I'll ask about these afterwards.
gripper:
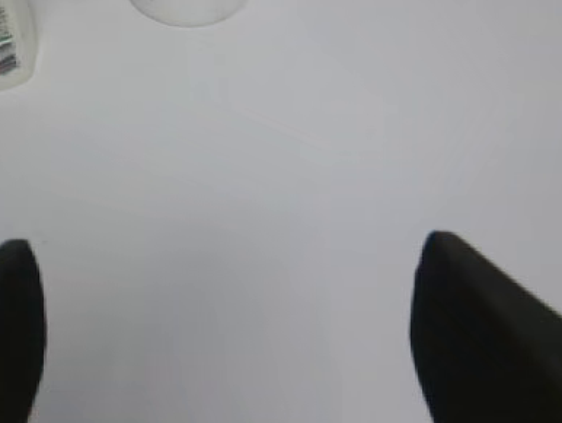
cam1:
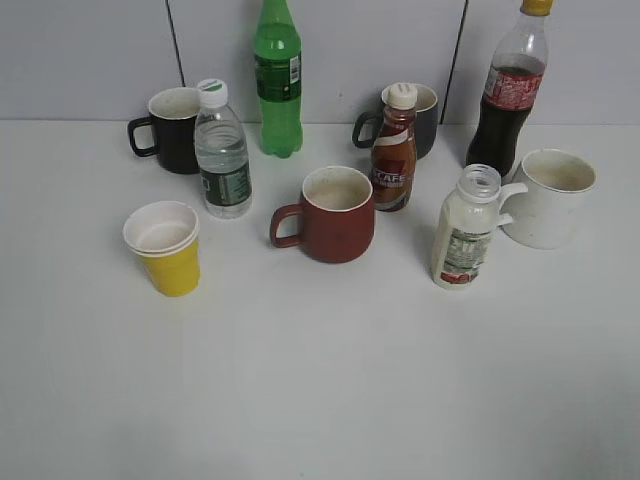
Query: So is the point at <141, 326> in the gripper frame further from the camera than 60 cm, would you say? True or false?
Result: False.
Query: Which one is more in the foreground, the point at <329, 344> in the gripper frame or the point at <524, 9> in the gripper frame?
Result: The point at <329, 344> in the gripper frame.
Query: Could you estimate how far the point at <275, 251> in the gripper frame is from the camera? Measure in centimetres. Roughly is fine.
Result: About 38 cm.
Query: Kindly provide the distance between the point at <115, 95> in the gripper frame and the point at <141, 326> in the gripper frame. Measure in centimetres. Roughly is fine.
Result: About 15 cm.
